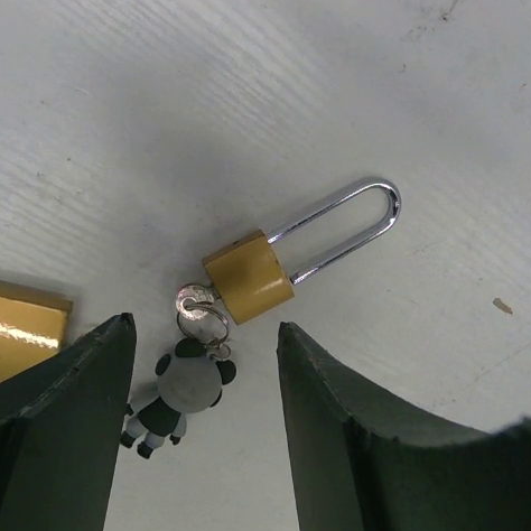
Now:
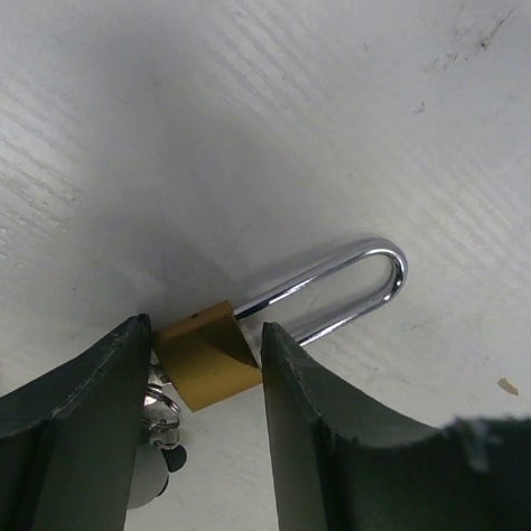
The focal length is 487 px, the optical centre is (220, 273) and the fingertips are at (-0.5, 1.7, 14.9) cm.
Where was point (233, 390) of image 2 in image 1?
[269, 304]
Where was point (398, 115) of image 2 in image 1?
[385, 75]
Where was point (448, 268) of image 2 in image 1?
[438, 197]
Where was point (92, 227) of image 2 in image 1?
[159, 173]
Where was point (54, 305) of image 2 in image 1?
[131, 238]
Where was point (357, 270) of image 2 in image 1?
[363, 201]
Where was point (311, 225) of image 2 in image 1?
[325, 165]
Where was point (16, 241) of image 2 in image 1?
[102, 186]
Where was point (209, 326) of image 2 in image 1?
[248, 250]
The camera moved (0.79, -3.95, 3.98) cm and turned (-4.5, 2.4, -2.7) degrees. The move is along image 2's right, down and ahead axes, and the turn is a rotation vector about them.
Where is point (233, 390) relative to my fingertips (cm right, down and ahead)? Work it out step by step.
In image 1: (269, 304)
Lens distortion: small
With the camera's turn undone = (269, 304) rotated by (4.5, -2.4, 2.7) degrees = (248, 267)
Disparity in y = 267 − 390 = -123 px
Pixels from centre = 267 − 273 = -6 px
Depth = (focal length × move down − pixels from centre × move ahead) ÷ disparity = (487 × (-3.95) − (-6) × 3.98) ÷ (-123) = (-1923.65 − (-23.88)) ÷ (-123) = -1899.77 ÷ (-123) = 15.4 cm
Right of the camera = (x − centre x) × depth ÷ focal length = (233 − 220) × 15.4 ÷ 487 = 0.4 cm
Down from the camera = (y − centre y) × depth ÷ focal length = (390 − 273) × 15.4 ÷ 487 = 3.7 cm
Offset = (right, down, depth) − fingertips = (0.4, 3.7, 15.4) − (-0.5, 1.7, 14.9) = (0.9, 2.0, 0.5) cm
Between the fingers? maybe
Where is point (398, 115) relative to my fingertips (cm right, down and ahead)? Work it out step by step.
In image 1: (385, 75)
Lens distortion: small
With the camera's turn undone = (385, 75) rotated by (4.5, -2.4, 2.7) degrees = (378, 40)
Disparity in y = 40 − 115 = -75 px
Pixels from centre = 40 − 273 = -233 px
Depth = (focal length × move down − pixels from centre × move ahead) ÷ disparity = (487 × (-3.95) − (-233) × 3.98) ÷ (-75) = (-1923.65 − (-927.34)) ÷ (-75) = -996.31 ÷ (-75) = 13.3 cm
Right of the camera = (x − centre x) × depth ÷ focal length = (398 − 220) × 13.3 ÷ 487 = 4.9 cm
Down from the camera = (y − centre y) × depth ÷ focal length = (115 − 273) × 13.3 ÷ 487 = -4.3 cm
Offset = (right, down, depth) − fingertips = (4.9, -4.3, 13.3) − (-0.5, 1.7, 14.9) = (5.4, -6.0, -1.6) cm
Between the fingers? no
